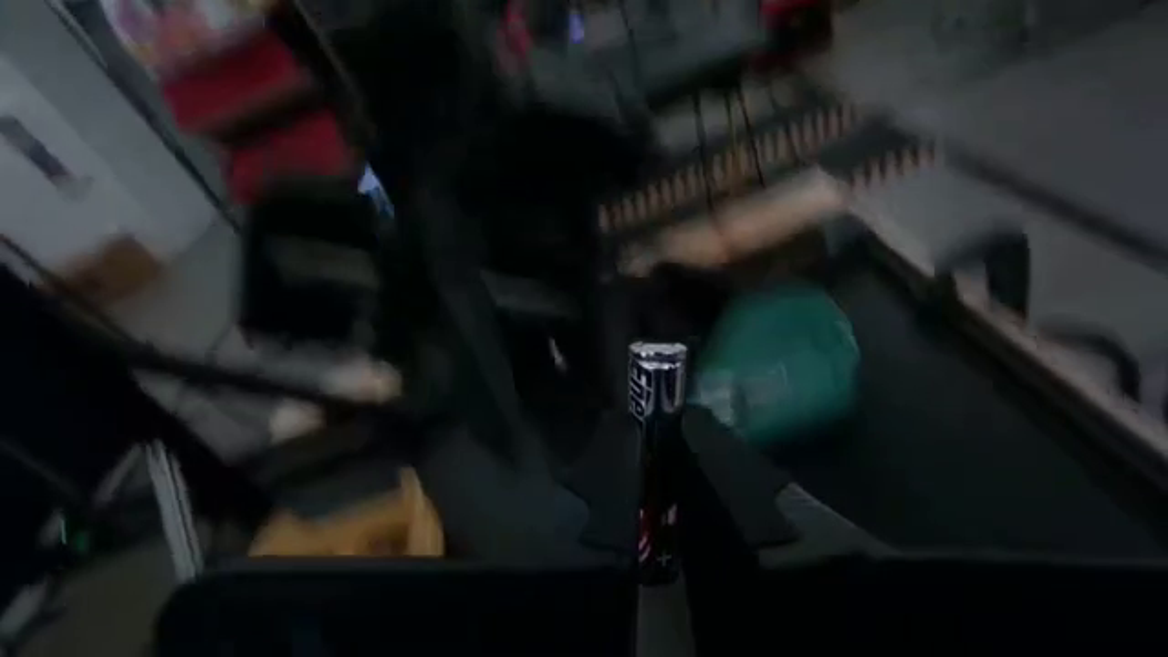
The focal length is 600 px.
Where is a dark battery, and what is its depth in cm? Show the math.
Pixel: (654, 356)
Opposite edges: (648, 584), (658, 344)
Size in pixels = sqrt((658 - 648)^2 + (584 - 344)^2) = 240 px
Physical size: about 4.1 cm
Depth = focal length * physical size / size in pixels = 600 * 4.1 / 240 = 10.2 cm
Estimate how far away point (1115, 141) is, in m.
1.871
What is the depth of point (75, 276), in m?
3.734
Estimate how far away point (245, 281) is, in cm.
18.8
